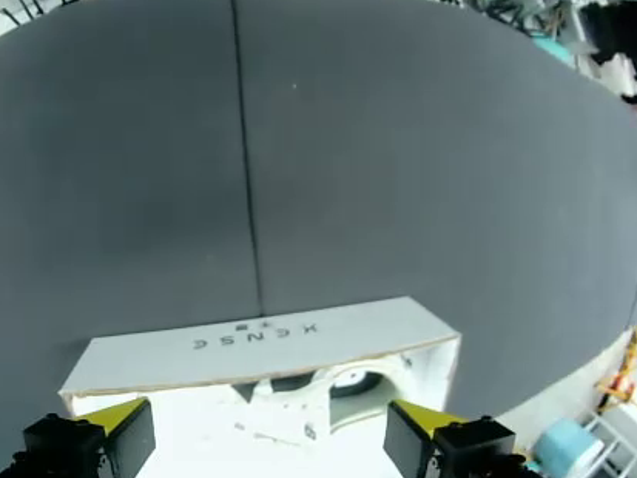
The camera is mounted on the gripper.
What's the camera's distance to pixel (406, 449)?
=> 8.3 centimetres.
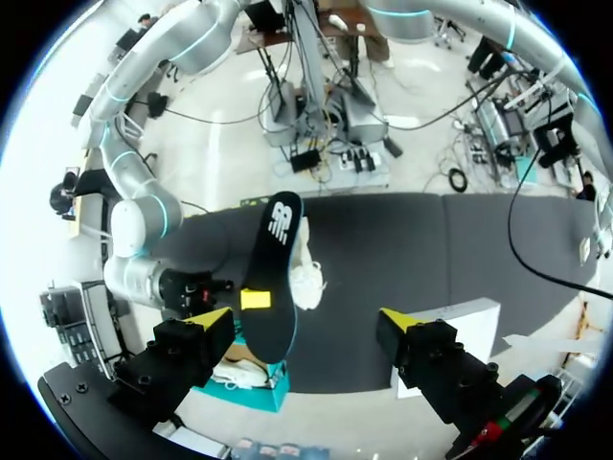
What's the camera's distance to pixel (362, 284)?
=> 59.1 centimetres.
